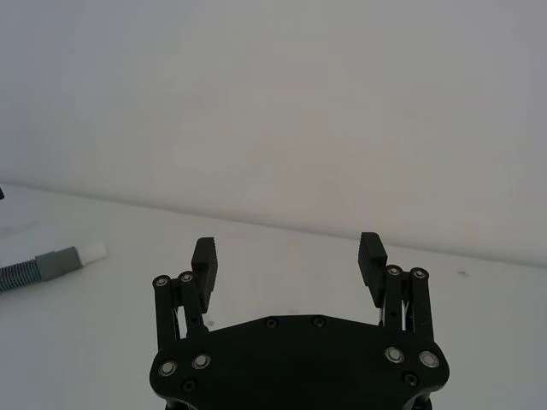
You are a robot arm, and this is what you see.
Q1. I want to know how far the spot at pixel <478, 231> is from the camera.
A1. 15.6 inches

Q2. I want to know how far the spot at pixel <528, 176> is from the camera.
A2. 13.9 inches

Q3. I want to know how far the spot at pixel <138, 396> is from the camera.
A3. 9.6 inches

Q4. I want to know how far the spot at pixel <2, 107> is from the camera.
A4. 18.6 inches

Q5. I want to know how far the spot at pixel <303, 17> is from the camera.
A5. 13.2 inches

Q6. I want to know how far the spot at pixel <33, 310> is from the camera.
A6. 11.9 inches

